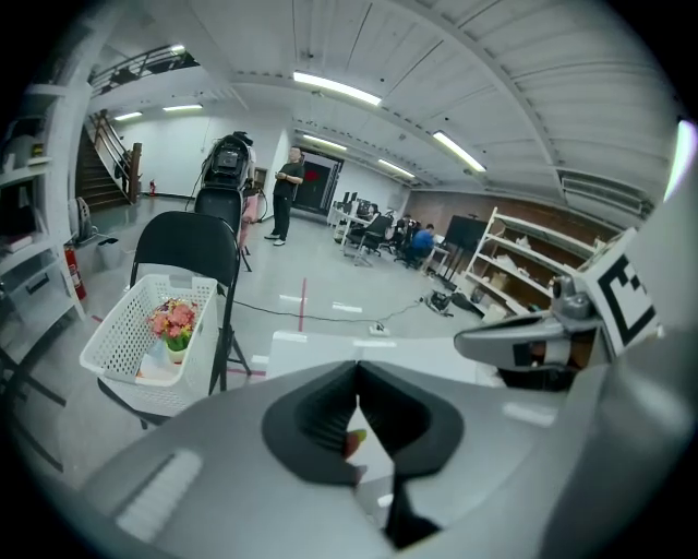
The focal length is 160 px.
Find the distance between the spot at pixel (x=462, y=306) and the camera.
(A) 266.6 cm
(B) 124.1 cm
(A) 266.6 cm
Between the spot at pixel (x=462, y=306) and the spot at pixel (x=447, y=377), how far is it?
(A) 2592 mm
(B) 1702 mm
(A) 2592 mm
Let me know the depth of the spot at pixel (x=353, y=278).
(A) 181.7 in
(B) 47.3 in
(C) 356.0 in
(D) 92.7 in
(D) 92.7 in
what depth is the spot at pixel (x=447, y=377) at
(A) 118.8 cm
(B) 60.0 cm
(B) 60.0 cm
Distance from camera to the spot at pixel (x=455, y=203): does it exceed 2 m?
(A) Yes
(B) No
(A) Yes
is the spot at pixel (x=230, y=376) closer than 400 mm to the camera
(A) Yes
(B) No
(B) No
